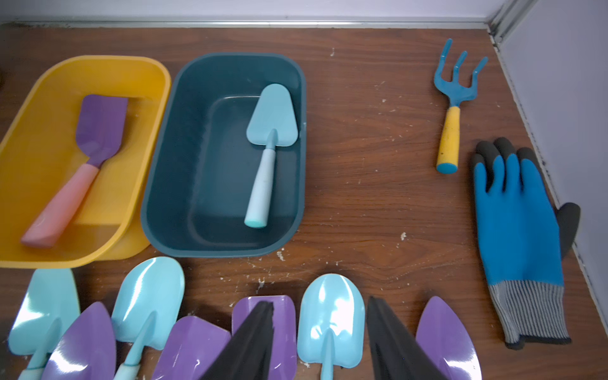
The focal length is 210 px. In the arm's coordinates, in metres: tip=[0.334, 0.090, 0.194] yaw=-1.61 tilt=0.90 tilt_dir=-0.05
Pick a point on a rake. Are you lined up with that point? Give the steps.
Rake: at (452, 98)
Going straight down, the gripper lands at: (314, 304)
Error right in the image ≈ 0.226 m
Error up in the image ≈ 0.287 m
Image right, in the arm's axes = (cos(yaw), sin(yaw)) = (cos(-1.61), sin(-1.61)) = (-0.039, -0.999)
Image up, in the arm's axes = (-sin(yaw), cos(yaw)) = (0.999, -0.039)
Move = error right × image right + error up × image up = 0.226 × (-0.039, -0.999) + 0.287 × (0.999, -0.039) = (0.278, -0.237) m
Target = tip + move = (0.334, 0.090) + (0.278, -0.237) = (0.612, -0.147) m
Length of the move = √(0.278² + (-0.237)²) = 0.365 m
Lined up (within 0.02 m)? 0.365 ≥ 0.02, so no
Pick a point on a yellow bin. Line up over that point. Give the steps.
Yellow bin: at (98, 60)
Going straight down, the gripper lands at: (314, 304)
Error right in the image ≈ -0.288 m
Error up in the image ≈ 0.267 m
Image right, in the arm's axes = (cos(yaw), sin(yaw)) = (cos(-1.61), sin(-1.61)) = (-0.039, -0.999)
Image up, in the arm's axes = (-sin(yaw), cos(yaw)) = (0.999, -0.039)
Move = error right × image right + error up × image up = -0.288 × (-0.039, -0.999) + 0.267 × (0.999, -0.039) = (0.278, 0.277) m
Target = tip + move = (0.334, 0.090) + (0.278, 0.277) = (0.612, 0.367) m
Length of the move = √(0.278² + 0.277²) = 0.392 m
Lined up before moving (within 0.02 m)? 0.392 ≥ 0.02, so no
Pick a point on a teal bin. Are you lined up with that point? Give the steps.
Teal bin: at (197, 164)
Going straight down, the gripper lands at: (314, 304)
Error right in the image ≈ -0.166 m
Error up in the image ≈ 0.163 m
Image right, in the arm's axes = (cos(yaw), sin(yaw)) = (cos(-1.61), sin(-1.61)) = (-0.039, -0.999)
Image up, in the arm's axes = (-sin(yaw), cos(yaw)) = (0.999, -0.039)
Move = error right × image right + error up × image up = -0.166 × (-0.039, -0.999) + 0.163 × (0.999, -0.039) = (0.169, 0.159) m
Target = tip + move = (0.334, 0.090) + (0.169, 0.159) = (0.503, 0.249) m
Length of the move = √(0.169² + 0.159²) = 0.232 m
Lined up (within 0.02 m)? 0.232 ≥ 0.02, so no
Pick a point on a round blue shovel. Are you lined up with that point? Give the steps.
Round blue shovel: at (332, 332)
Going straight down, the gripper lands at: (314, 304)
Error right in the image ≈ 0.021 m
Error up in the image ≈ -0.025 m
Image right, in the arm's axes = (cos(yaw), sin(yaw)) = (cos(-1.61), sin(-1.61)) = (-0.039, -0.999)
Image up, in the arm's axes = (-sin(yaw), cos(yaw)) = (0.999, -0.039)
Move = error right × image right + error up × image up = 0.021 × (-0.039, -0.999) + (-0.025) × (0.999, -0.039) = (-0.026, -0.020) m
Target = tip + move = (0.334, 0.090) + (-0.026, -0.020) = (0.308, 0.070) m
Length of the move = √((-0.026)² + (-0.020)²) = 0.033 m
Lined up (within 0.02 m)? 0.033 ≥ 0.02, so no
